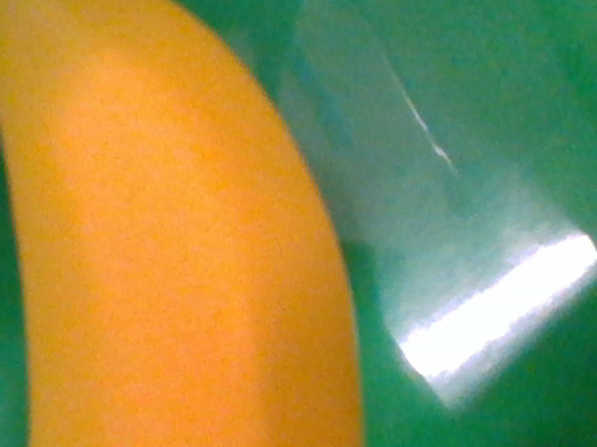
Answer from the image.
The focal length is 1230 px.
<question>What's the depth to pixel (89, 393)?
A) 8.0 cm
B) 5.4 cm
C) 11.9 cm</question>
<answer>C</answer>
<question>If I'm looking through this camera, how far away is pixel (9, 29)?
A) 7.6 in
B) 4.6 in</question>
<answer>B</answer>
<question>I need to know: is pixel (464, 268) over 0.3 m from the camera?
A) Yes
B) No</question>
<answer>B</answer>
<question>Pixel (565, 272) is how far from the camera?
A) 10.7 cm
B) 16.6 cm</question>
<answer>B</answer>
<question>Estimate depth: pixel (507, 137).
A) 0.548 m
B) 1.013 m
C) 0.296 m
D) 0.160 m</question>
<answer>D</answer>
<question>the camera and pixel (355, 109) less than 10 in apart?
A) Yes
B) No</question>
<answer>A</answer>
